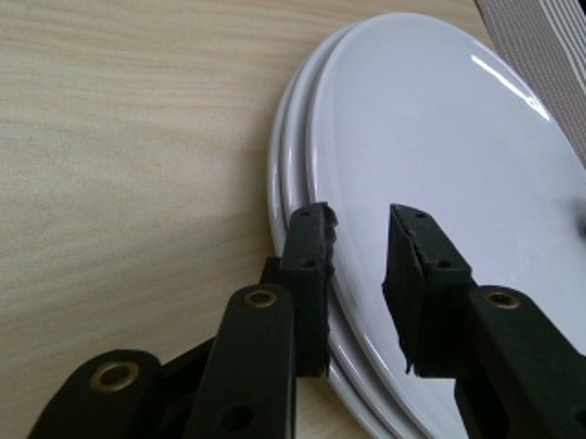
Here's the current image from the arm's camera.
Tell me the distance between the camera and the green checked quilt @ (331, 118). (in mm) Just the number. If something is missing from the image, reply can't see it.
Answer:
can't see it
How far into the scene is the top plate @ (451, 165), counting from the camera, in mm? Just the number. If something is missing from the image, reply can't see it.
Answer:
189
